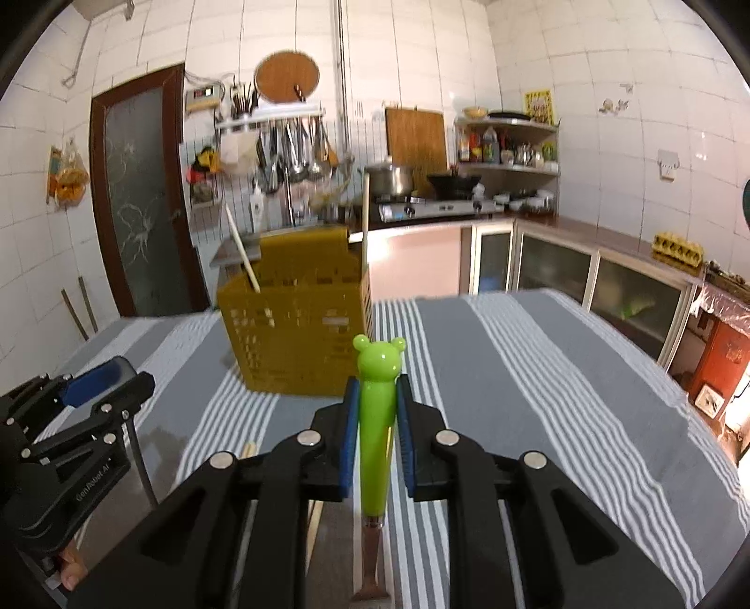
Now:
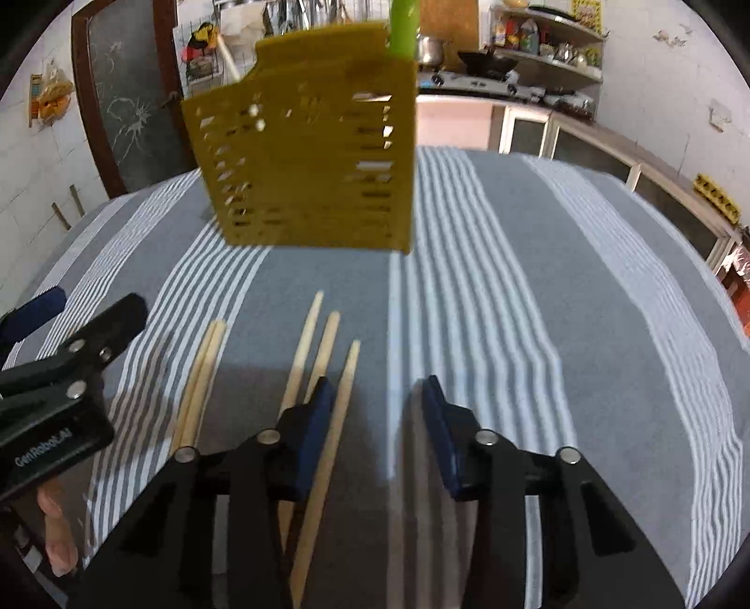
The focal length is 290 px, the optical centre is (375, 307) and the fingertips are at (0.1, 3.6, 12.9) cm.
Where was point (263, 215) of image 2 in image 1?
[273, 375]
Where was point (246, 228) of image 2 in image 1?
[261, 381]
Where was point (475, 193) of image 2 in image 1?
[420, 345]
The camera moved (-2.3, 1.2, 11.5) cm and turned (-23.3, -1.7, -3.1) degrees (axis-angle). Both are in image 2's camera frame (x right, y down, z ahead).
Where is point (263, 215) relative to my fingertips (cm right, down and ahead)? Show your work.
In image 1: (273, 375)
Lens distortion: too large to triangulate
Estimated depth ≈ 18.7 cm
Right of the camera ≈ -8.0 cm
Down from the camera ≈ -6.5 cm
Offset = (right, down, depth) - fingertips = (-8.0, -6.5, 18.7) - (0.1, 3.6, 12.9) = (-8.1, -10.1, 5.8) cm
Is that point where the fingertips would close? no
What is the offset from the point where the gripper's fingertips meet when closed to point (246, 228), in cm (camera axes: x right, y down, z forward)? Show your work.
In image 1: (261, 381)
Lens distortion: too large to triangulate
Estimated depth ≈ 19.7 cm
Right of the camera ≈ -9.8 cm
Down from the camera ≈ -6.0 cm
Offset = (right, down, depth) - fingertips = (-9.8, -6.0, 19.7) - (0.1, 3.6, 12.9) = (-9.9, -9.6, 6.8) cm
Is that point where the fingertips would close? no
